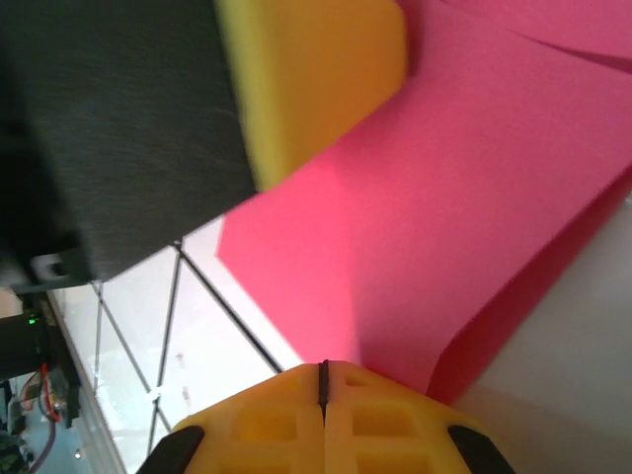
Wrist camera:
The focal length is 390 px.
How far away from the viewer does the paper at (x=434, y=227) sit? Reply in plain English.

The camera depth at the paper at (x=434, y=227) is 8.1 centimetres.

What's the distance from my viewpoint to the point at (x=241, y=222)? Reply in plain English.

The camera depth at the point at (x=241, y=222) is 13.2 centimetres.

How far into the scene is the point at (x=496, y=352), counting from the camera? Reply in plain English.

The camera is separated from the point at (x=496, y=352) by 7.4 centimetres.

